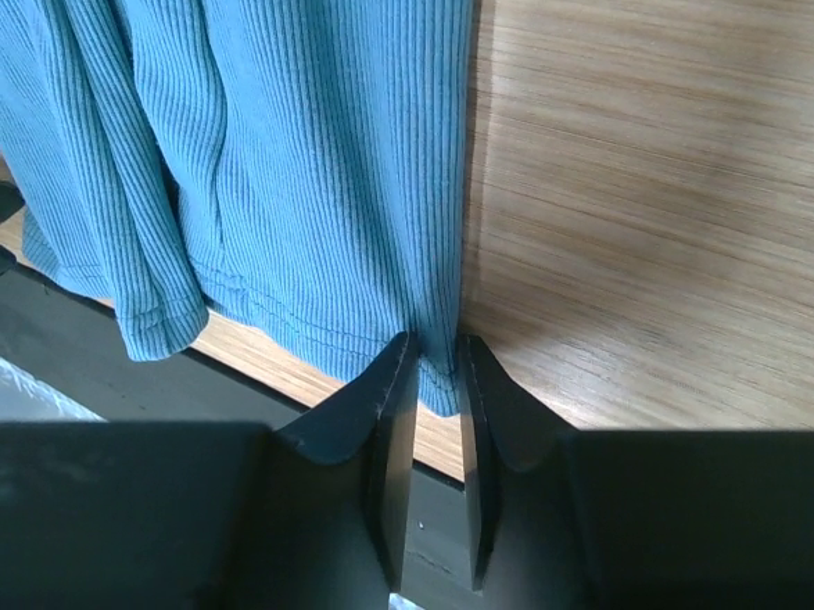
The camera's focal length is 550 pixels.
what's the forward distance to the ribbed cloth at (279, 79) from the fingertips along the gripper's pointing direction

That'd be 0.023 metres.

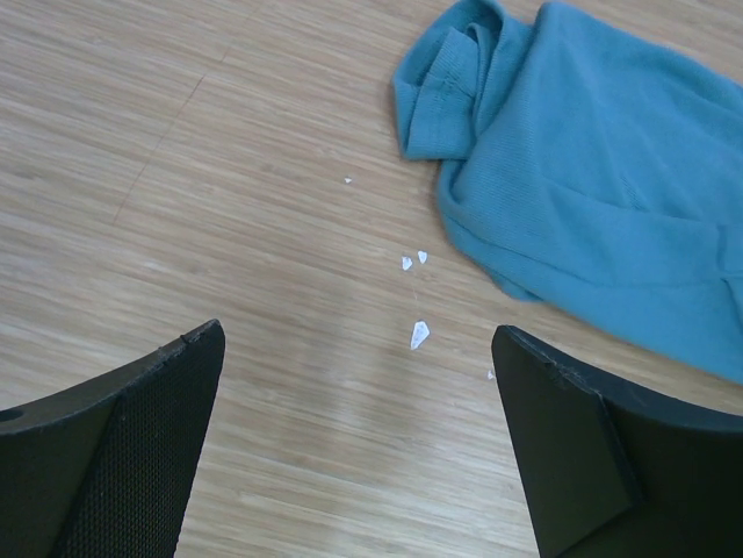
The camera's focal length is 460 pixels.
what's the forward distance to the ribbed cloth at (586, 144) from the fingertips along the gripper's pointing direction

That'd be 0.173 metres.

